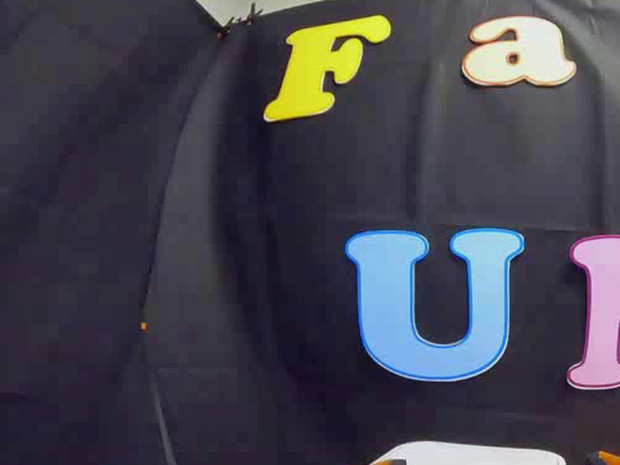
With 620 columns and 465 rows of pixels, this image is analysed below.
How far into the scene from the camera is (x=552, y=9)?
64.1 cm

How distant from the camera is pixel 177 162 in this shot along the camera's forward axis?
34.71 inches

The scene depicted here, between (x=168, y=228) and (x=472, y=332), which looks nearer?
(x=472, y=332)

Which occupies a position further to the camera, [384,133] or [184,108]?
[184,108]

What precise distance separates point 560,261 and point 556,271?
2.2cm

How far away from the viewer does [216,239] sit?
0.892 m

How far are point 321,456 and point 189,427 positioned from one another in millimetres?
314

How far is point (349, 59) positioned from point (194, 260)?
59.6 centimetres

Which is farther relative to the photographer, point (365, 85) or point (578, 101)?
point (365, 85)

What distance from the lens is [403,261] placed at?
0.694m

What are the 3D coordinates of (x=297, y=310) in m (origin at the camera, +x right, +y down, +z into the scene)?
(-0.031, 0.173, 0.799)

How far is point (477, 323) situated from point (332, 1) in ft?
3.152

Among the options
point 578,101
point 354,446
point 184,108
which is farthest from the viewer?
point 184,108

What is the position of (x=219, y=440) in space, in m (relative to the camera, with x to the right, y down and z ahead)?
(-0.270, 0.514, 0.810)

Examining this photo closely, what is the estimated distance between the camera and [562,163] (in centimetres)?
58.2

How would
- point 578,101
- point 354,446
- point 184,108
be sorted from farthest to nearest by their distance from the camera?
1. point 184,108
2. point 354,446
3. point 578,101

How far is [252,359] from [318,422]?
0.210 meters

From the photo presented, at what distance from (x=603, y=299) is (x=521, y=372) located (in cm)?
20.9

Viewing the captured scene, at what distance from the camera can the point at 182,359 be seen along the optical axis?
2.683 ft

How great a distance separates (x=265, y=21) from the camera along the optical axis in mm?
1001

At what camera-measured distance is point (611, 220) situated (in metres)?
0.524

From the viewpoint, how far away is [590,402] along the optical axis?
50.2cm

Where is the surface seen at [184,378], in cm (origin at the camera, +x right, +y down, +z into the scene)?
(-31.3, 33.7, 81.1)
